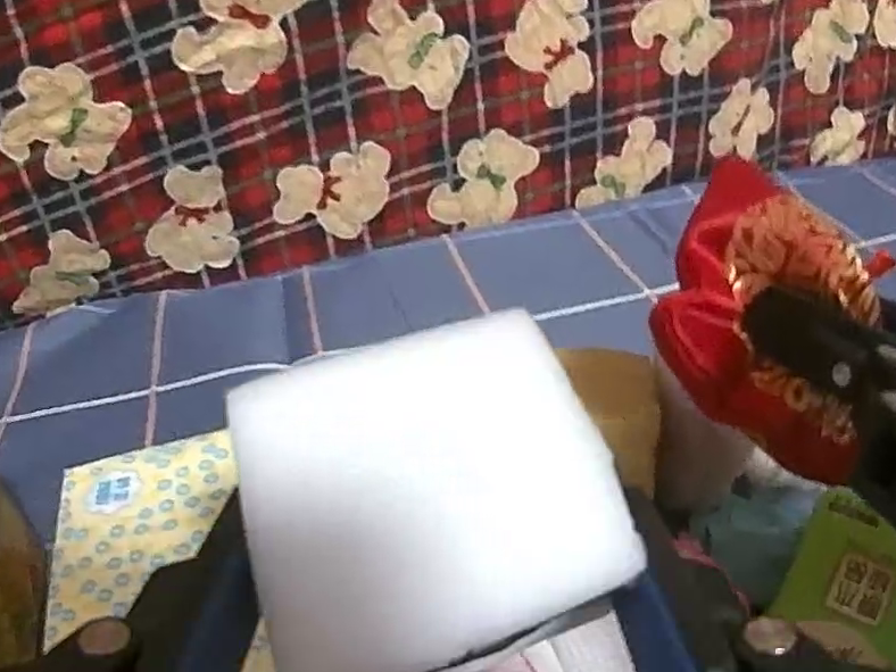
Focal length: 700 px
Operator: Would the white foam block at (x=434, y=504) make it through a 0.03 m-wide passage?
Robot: No.
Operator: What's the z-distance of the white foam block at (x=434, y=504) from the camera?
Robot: Roughly 0.098 m.
